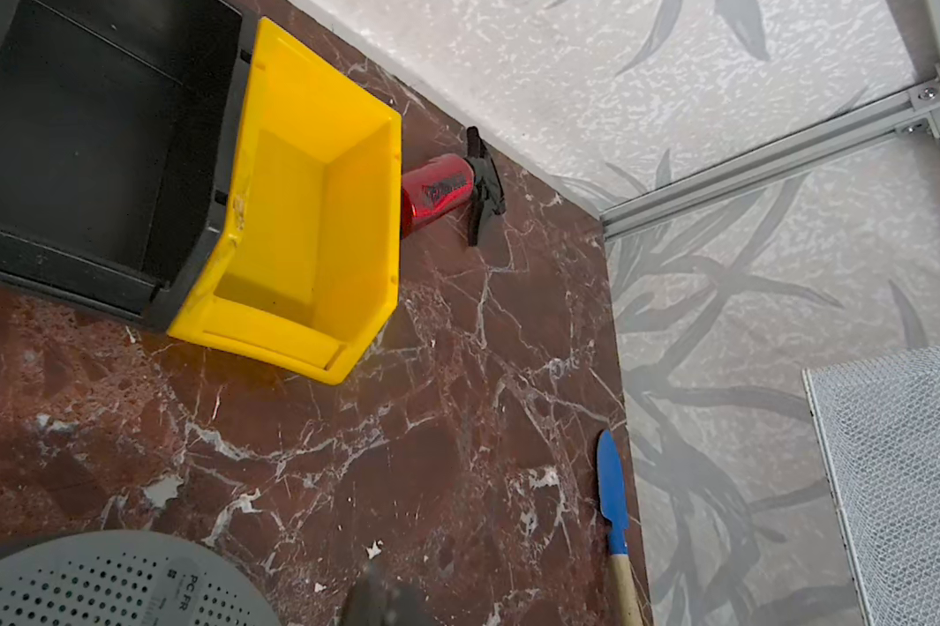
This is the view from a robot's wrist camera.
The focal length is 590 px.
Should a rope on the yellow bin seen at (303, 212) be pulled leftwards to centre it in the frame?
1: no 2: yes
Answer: 1
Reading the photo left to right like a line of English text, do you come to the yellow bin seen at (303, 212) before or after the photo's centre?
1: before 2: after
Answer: 1
